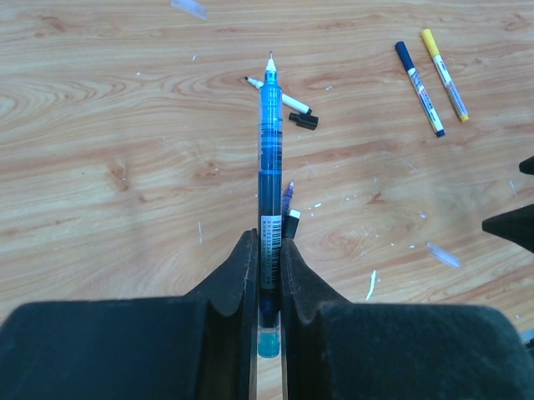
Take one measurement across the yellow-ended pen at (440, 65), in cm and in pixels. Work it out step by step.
Physical size: about 14.3 cm
Edges: (424, 30), (466, 120)
Size in pixels = sqrt((466 - 424)^2 + (120 - 30)^2) = 99 px
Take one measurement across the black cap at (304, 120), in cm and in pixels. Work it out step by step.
Physical size: about 3.4 cm
Edges: (289, 116), (317, 124)
Size in pixels = sqrt((317 - 289)^2 + (124 - 116)^2) = 29 px
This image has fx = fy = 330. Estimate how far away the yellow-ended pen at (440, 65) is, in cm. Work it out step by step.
Distance = focal length * physical size / size in pixels = 330 * 14.3 / 99 = 47.7 cm
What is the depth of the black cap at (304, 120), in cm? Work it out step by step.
Distance = focal length * physical size / size in pixels = 330 * 3.4 / 29 = 38.7 cm
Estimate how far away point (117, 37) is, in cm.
35.3
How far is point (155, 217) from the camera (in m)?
0.321
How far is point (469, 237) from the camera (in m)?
0.407
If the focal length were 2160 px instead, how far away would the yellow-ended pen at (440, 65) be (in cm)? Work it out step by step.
Distance = focal length * physical size / size in pixels = 2160 * 14.3 / 99 = 312.0 cm
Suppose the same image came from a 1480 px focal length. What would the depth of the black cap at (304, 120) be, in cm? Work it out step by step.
Distance = focal length * physical size / size in pixels = 1480 * 3.4 / 29 = 173.5 cm
